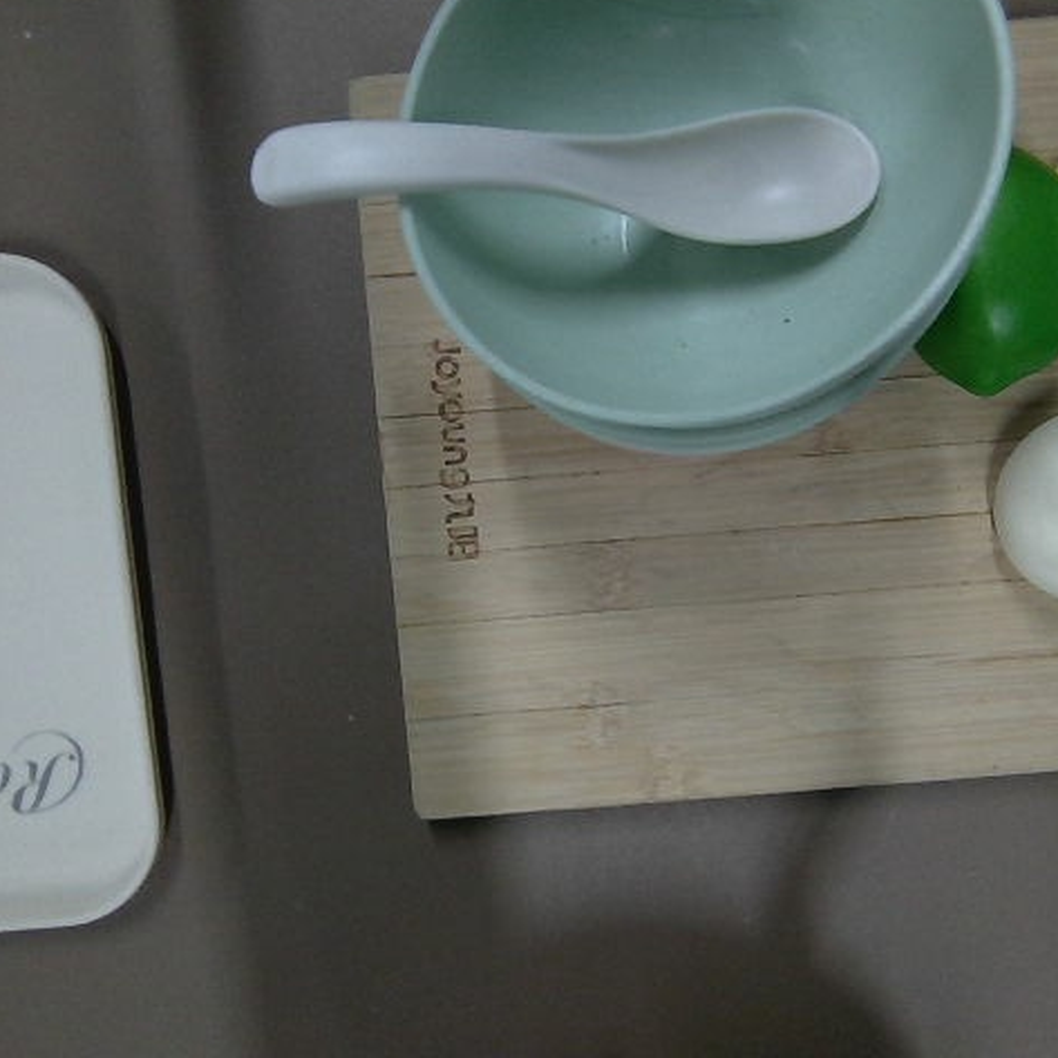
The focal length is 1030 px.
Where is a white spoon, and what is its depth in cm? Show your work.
Location: (777, 173)
Opposite edges: (256, 191), (880, 172)
Size in pixels = √((880 − 256)² + (191 − 172)²) = 624 px
Actual size ≈ 14.7 cm
Distance from the camera = focal length × actual size / size in pixels = 1030 × 14.7 / 624 = 24.3 cm
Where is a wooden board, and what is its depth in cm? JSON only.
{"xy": [792, 616], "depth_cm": 33.3}
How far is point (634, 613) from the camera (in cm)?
33.4
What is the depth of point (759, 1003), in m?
0.355
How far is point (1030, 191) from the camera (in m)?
0.275
